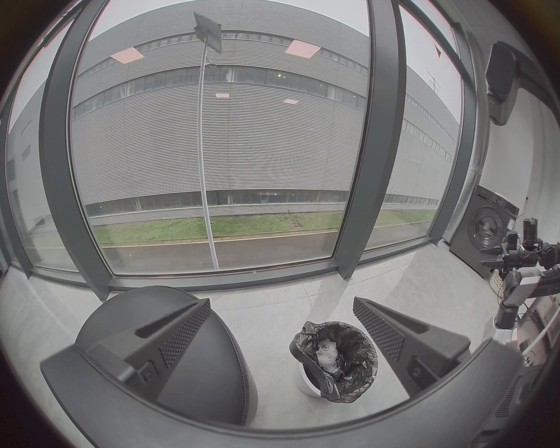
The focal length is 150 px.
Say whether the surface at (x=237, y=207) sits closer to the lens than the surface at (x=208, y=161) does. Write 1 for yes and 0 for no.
0
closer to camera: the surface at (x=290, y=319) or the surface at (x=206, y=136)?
The surface at (x=206, y=136) sits closer.
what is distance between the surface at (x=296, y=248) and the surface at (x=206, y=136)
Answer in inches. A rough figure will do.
The distance is about 28 inches.
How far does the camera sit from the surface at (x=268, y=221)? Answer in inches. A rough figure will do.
29 inches.
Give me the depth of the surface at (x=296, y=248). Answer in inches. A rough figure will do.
It's 34 inches away.
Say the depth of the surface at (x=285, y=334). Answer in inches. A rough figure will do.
That's 22 inches.
